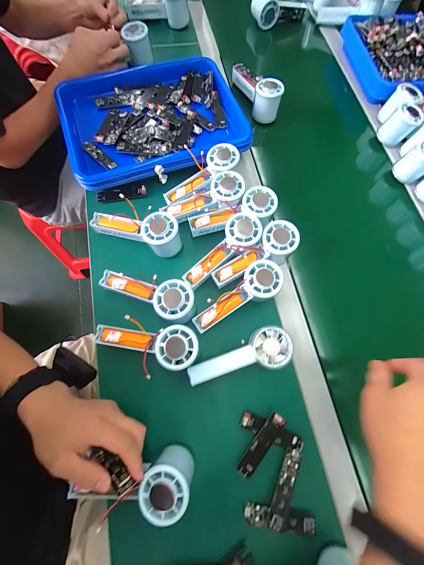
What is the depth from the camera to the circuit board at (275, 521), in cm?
29.7
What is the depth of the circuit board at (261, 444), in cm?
32.0
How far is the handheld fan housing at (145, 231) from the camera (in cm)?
39.2
